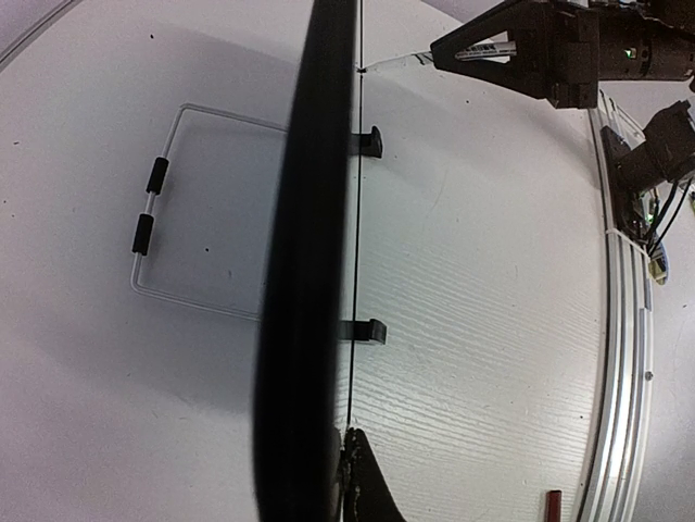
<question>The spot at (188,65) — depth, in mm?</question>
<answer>296 millimeters</answer>
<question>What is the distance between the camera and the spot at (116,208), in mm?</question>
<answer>235 millimeters</answer>
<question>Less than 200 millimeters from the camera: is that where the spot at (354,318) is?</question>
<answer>No</answer>
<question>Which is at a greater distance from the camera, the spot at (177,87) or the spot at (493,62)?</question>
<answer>The spot at (177,87)</answer>
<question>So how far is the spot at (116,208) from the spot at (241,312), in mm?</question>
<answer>121 millimeters</answer>
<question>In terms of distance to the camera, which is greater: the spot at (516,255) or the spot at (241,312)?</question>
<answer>The spot at (516,255)</answer>
